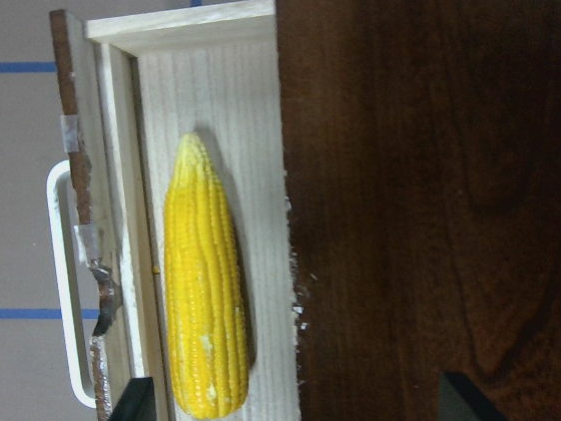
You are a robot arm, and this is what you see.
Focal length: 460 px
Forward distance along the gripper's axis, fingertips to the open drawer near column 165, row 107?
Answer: It's 7.2 in.
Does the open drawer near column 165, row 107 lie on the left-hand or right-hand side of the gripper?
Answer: I'm going with left.
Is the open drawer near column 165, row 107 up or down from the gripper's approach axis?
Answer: It's up in the gripper's frame.
